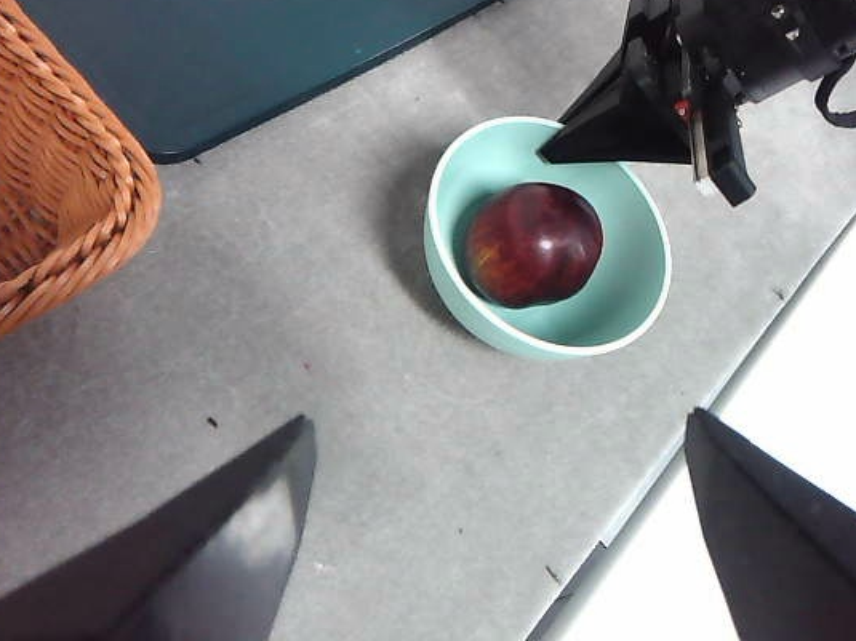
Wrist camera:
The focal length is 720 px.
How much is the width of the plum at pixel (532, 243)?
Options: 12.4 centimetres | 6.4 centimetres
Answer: 6.4 centimetres
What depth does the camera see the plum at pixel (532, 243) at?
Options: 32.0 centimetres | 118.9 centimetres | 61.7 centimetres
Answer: 32.0 centimetres
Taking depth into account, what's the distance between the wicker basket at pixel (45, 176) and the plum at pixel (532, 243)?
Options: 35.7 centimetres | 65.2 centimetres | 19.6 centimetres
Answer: 19.6 centimetres
